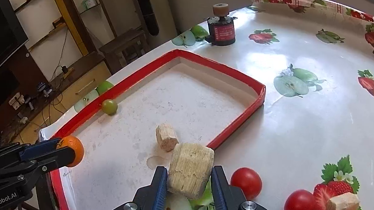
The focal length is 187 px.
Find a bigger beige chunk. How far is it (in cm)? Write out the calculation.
Pixel: (191, 170)
Edges: (182, 196), (196, 143)
Span in pixels = sqrt((196 - 182)**2 + (196 - 143)**2) = 55 px
Physical span ~ 3.5 cm
Distance = focal length * physical span / span in pixels = 187 * 3.5 / 55 = 11.9 cm
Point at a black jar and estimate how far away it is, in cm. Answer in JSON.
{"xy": [221, 29], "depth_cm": 35.3}
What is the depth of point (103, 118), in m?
0.302
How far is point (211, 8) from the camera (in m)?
1.548
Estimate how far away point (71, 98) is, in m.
1.504
